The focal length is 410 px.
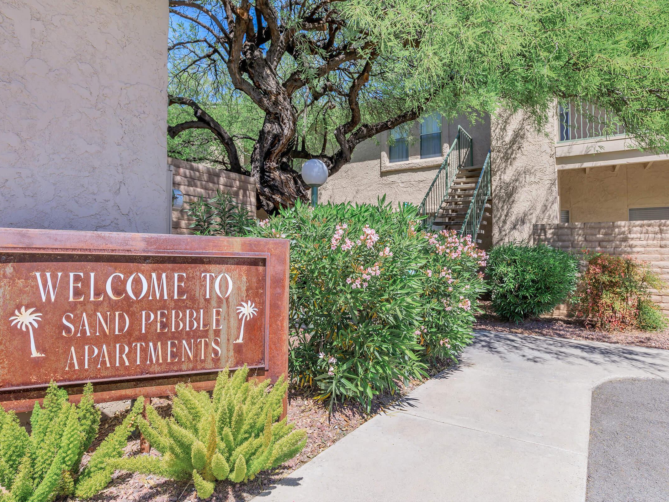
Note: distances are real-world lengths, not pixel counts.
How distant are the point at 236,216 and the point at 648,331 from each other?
25.3 ft

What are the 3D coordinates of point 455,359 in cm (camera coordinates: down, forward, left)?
(141, 538, -157)

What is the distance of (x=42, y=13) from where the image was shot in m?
3.25

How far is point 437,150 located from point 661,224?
22.4 ft

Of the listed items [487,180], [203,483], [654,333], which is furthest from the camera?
[487,180]

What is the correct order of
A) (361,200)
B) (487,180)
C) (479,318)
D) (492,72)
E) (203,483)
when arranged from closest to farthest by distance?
(203,483) → (492,72) → (479,318) → (487,180) → (361,200)

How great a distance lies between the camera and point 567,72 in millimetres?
5319

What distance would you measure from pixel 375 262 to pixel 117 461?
2303mm

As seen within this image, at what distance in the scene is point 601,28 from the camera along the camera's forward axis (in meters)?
5.08

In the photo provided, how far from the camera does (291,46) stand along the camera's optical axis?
776 cm

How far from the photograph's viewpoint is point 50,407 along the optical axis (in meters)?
2.34

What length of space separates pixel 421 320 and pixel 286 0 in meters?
6.67

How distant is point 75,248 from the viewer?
2502 mm

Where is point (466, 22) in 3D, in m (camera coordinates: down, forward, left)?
(-2.60, 4.70, -1.50)

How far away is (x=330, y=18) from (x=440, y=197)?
23.1 feet

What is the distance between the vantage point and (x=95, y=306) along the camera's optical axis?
2.55 meters

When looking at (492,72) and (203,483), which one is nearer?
(203,483)

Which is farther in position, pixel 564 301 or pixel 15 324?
pixel 564 301

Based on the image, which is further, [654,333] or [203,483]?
[654,333]

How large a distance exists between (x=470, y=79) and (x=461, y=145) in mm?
7456

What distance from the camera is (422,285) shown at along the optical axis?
419 cm

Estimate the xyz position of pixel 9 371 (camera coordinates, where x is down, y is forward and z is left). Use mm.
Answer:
(685, 2345, 1849)

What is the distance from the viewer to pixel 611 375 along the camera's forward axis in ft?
16.7
